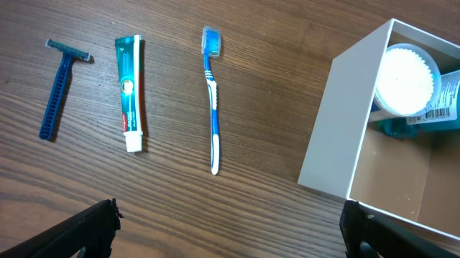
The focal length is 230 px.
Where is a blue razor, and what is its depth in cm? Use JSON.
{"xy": [70, 53], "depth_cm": 27.7}
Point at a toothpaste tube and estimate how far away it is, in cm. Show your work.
Pixel: (128, 43)
Edges: (128, 37), (129, 151)
Size in pixels = sqrt((129 - 128)^2 + (151 - 37)^2) = 114 px
Actual size: about 14.2 cm
Distance from the camera = focal length * actual size / size in pixels = 230 * 14.2 / 114 = 28.6 cm
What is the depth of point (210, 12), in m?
0.313
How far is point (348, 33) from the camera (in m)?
0.336
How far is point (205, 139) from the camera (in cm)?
29.4
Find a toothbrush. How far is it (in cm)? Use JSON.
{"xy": [211, 33], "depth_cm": 30.0}
